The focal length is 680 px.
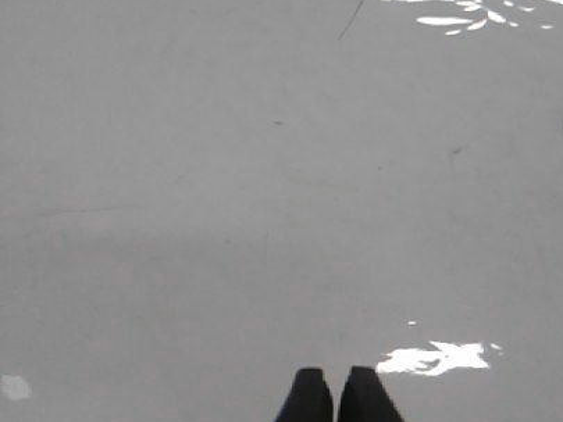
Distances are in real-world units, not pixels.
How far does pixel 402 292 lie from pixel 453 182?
33 millimetres

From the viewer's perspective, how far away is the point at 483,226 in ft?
0.60

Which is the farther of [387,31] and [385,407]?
[387,31]

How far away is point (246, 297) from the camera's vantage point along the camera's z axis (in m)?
0.18

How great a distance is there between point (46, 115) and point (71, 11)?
30mm

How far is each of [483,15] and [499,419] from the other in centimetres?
11.2

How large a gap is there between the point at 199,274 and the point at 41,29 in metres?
0.08

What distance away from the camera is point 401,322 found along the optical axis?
17.9 centimetres

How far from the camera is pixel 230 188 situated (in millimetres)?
187

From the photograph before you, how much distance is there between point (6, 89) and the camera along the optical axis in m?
0.20

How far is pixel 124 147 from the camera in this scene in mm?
191

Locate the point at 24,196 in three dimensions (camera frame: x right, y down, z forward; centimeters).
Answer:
(-6.8, -0.4, 18.9)

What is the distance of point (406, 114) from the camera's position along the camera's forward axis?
18.7cm

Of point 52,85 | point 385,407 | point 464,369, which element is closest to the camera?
point 385,407

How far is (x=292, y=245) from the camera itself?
0.602ft

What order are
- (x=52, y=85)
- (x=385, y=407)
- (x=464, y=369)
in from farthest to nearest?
(x=52, y=85) → (x=464, y=369) → (x=385, y=407)

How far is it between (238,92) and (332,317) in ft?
0.22

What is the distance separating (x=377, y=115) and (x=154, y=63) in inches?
2.50

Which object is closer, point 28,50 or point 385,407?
point 385,407

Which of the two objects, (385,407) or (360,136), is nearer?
(385,407)

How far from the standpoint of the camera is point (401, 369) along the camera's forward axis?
0.579 feet

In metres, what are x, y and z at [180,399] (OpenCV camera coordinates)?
(-0.026, 0.049, 0.179)

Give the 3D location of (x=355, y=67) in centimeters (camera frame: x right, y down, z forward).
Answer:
(2.0, -4.0, 18.9)
